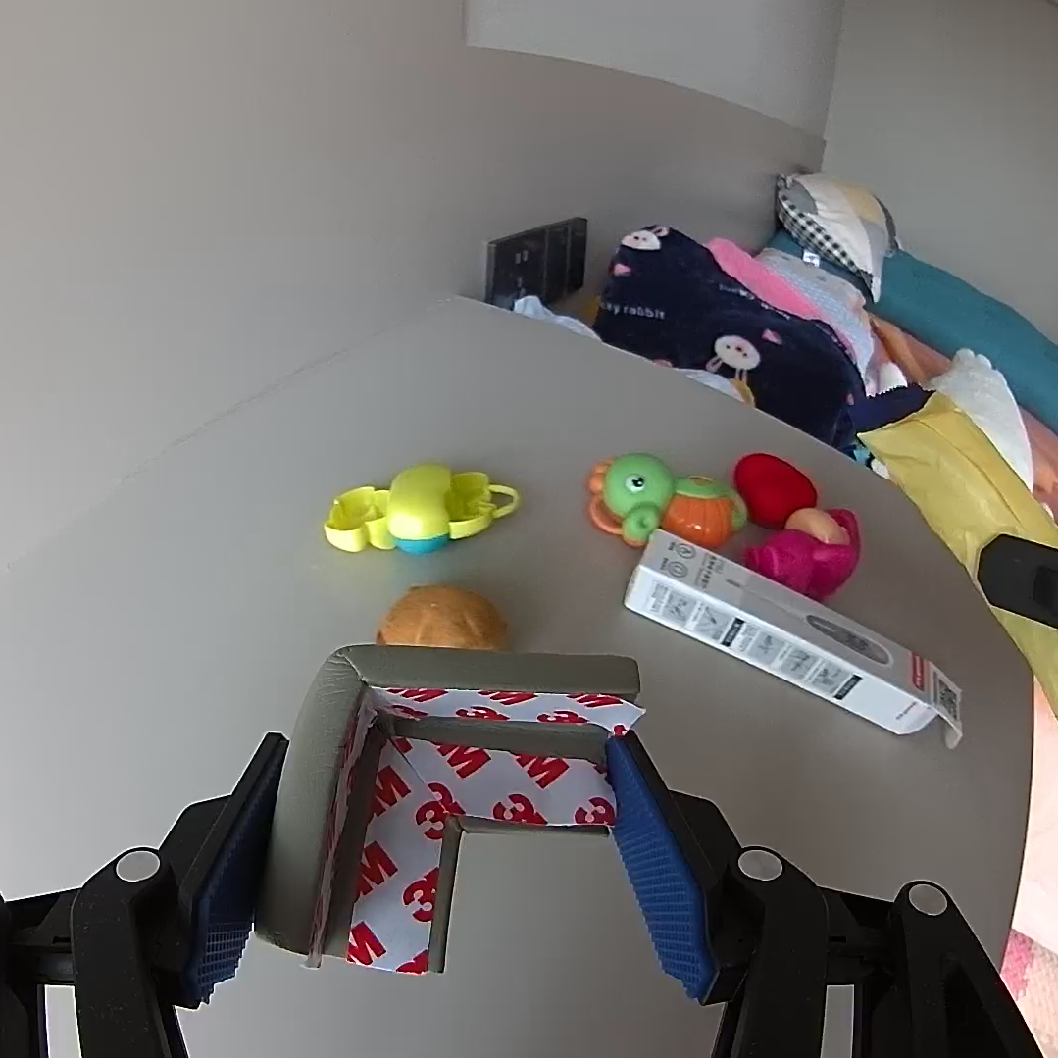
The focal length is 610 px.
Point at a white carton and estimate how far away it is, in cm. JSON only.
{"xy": [784, 643], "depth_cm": 21.6}
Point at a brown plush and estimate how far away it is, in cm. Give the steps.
Pixel: (441, 619)
Edges: (386, 613), (504, 619)
Apparent size = √((504 − 386)² + (619 − 613)²) = 118 px
Real size ≈ 4.3 cm
Depth = focal length × real size ÷ apparent size = 610 × 4.3 ÷ 118 = 22.2 cm
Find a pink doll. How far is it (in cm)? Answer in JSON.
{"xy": [804, 555], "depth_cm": 23.2}
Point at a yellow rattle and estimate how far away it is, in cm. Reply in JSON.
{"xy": [417, 506], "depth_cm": 23.9}
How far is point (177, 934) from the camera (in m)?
0.064
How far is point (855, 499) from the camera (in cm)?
30.8
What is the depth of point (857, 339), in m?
0.795
